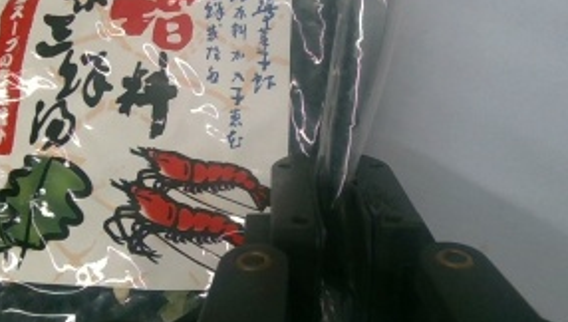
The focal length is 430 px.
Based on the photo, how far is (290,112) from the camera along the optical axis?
105 mm

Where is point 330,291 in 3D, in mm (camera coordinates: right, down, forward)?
(9, 25, 84)

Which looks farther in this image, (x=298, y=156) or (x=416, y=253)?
(x=298, y=156)

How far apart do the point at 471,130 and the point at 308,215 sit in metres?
0.065

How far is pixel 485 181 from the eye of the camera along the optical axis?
0.366ft

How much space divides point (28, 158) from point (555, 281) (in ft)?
0.456

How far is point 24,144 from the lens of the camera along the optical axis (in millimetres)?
121

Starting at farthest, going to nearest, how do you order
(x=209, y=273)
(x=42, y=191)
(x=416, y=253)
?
1. (x=42, y=191)
2. (x=209, y=273)
3. (x=416, y=253)

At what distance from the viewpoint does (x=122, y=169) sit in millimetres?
111

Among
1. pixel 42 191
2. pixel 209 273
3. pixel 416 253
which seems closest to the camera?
pixel 416 253

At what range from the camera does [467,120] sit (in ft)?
0.381

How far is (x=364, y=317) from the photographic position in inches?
3.07

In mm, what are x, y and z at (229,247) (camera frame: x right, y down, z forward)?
(-12, 19, 97)

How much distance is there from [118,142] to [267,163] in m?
0.040

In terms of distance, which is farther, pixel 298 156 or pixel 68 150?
pixel 68 150

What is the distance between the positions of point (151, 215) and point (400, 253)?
0.201 ft

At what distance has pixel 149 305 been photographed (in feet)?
0.324

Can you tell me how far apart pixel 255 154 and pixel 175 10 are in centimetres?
4.8

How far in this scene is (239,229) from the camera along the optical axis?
98mm

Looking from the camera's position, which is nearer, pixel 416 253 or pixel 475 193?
pixel 416 253

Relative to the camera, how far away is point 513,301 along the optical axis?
57 mm

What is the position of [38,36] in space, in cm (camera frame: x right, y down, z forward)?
(-7.4, -3.7, 13.0)

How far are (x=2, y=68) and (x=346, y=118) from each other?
106 millimetres
